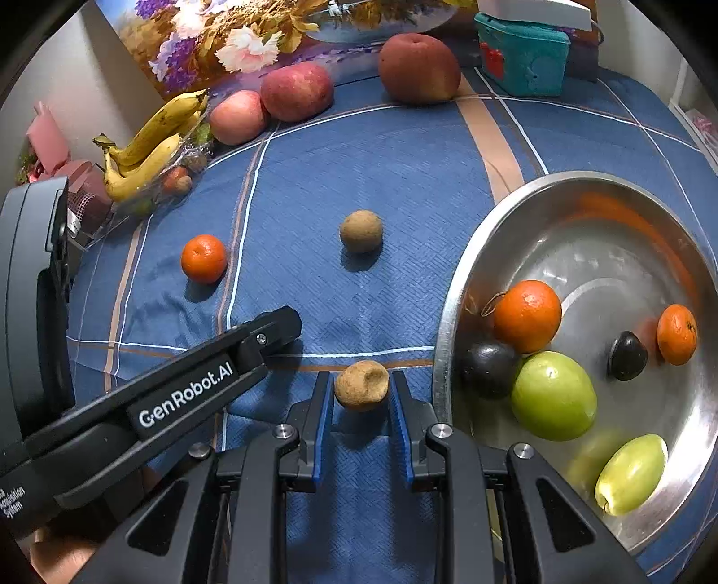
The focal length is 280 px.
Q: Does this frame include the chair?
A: no
Q: Depth to the surface at column 450, row 459, please.
A: approximately 6.6 cm
Q: Where in the image can you see a steel bowl?
A: column 453, row 308
Q: Is the surface at column 331, row 476 in excess of 20 cm from the lens?
A: no
Q: Depth of the small brown fruit @ column 362, row 384 from the viewer?
A: approximately 12.0 cm
